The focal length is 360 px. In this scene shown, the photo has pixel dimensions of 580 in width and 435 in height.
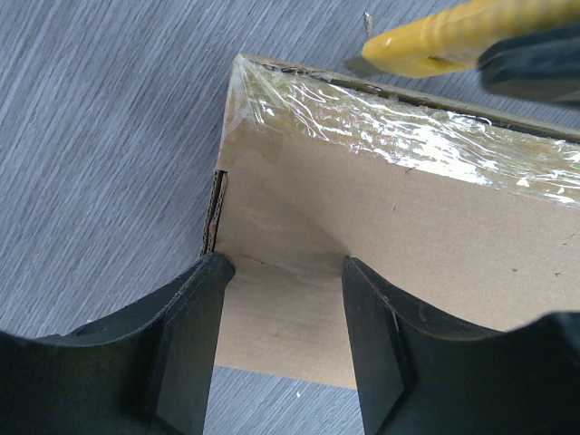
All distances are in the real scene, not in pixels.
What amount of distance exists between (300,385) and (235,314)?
7.7cm

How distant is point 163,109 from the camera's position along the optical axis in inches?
6.40

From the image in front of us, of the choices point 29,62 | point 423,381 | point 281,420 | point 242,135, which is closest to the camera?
point 423,381

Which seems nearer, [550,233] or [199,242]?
[550,233]

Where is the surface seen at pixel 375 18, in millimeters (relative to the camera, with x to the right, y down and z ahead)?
(37, -88, 154)

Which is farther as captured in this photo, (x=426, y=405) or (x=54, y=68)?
(x=54, y=68)

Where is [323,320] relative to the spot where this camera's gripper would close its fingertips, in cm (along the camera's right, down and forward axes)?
(1.8, 2.7, 1.0)

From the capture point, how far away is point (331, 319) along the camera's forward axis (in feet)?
0.521

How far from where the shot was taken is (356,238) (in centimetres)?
14.7

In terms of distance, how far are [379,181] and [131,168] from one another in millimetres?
115

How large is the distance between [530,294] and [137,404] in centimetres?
16.2

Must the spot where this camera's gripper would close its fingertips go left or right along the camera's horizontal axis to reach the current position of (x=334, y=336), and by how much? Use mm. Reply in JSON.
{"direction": "right", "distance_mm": 23}

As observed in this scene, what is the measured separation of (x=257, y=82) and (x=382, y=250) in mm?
83

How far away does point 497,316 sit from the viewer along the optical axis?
0.520ft

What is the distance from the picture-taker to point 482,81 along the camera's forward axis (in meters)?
0.063

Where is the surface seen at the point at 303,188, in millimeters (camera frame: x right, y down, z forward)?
(5, -12, 140)

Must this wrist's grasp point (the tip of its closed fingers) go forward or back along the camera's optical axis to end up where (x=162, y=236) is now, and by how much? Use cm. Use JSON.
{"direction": "forward", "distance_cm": 2.9}

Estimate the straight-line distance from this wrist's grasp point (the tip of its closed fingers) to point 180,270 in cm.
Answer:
6.4

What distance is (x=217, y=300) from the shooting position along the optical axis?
0.130 metres

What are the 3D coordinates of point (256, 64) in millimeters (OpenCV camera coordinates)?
(-12, -55, 125)

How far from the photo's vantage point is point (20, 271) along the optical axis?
18.2 centimetres

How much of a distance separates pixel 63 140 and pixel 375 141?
142 millimetres

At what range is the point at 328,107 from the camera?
0.129m

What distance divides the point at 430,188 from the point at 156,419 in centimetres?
11.9

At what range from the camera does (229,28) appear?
6.07 inches

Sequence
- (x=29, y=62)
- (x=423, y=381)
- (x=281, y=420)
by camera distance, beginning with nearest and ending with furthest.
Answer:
(x=423, y=381)
(x=29, y=62)
(x=281, y=420)

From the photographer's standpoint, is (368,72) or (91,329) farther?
(368,72)
